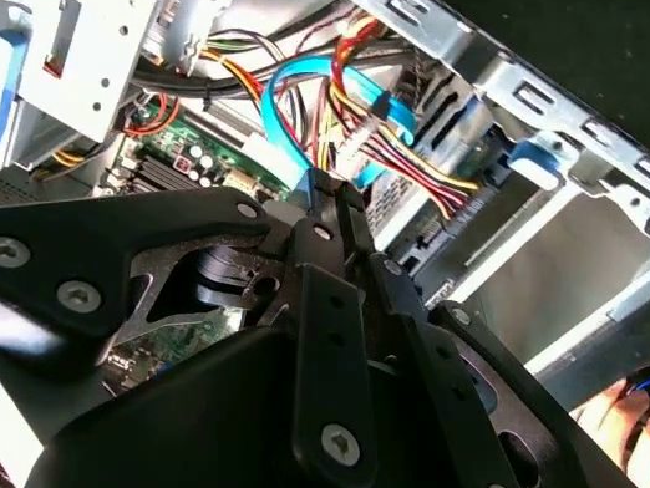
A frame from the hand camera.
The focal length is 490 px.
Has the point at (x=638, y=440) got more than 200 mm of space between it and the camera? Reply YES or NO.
YES
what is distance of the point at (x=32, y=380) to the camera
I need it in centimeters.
6.7 cm
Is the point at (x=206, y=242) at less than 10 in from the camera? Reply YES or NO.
YES
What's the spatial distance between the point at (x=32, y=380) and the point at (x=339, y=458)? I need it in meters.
0.044 m
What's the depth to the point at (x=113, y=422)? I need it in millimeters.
61 mm
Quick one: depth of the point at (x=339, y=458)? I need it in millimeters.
64 mm
